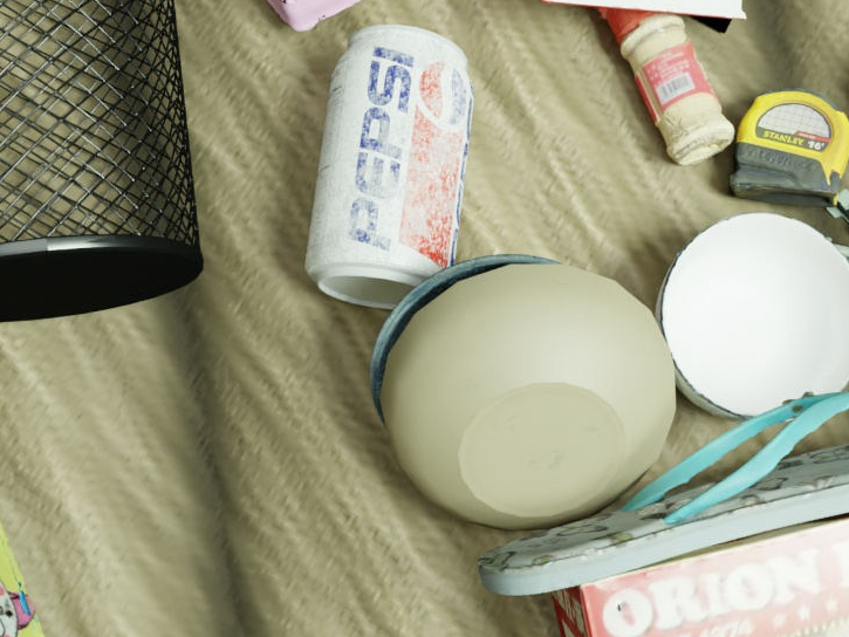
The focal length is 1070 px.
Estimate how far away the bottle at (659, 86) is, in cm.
62.3
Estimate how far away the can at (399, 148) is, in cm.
58.1
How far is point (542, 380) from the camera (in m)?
0.510
